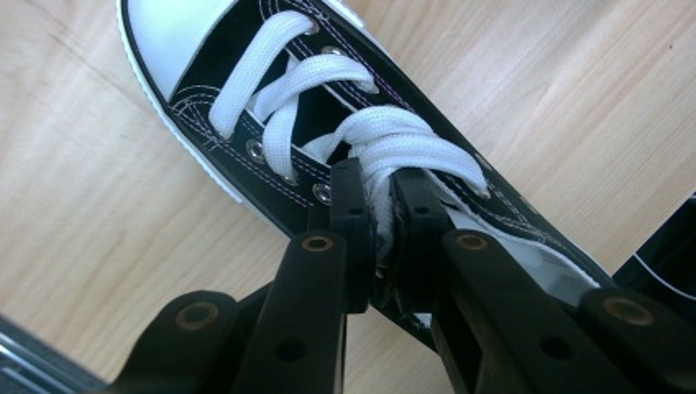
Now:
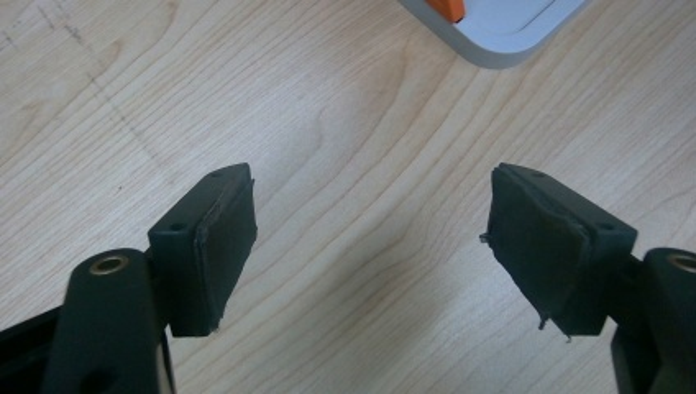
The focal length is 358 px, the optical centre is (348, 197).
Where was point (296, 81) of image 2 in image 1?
hidden
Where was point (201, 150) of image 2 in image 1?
hidden
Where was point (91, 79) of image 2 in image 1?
[58, 41]
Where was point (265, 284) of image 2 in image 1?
hidden
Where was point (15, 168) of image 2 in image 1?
[30, 132]
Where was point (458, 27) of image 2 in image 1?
out of view
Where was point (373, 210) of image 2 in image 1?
hidden
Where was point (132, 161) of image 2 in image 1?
[127, 114]
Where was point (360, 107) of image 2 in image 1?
hidden
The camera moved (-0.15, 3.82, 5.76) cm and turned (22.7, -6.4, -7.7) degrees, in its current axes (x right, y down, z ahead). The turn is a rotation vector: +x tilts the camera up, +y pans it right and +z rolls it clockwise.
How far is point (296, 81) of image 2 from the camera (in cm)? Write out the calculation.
Match in image 1: hidden, so can't triangulate
Depth ≈ 16.7 cm
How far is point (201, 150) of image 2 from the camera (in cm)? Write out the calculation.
Match in image 1: hidden, so can't triangulate
Depth ≈ 16.2 cm
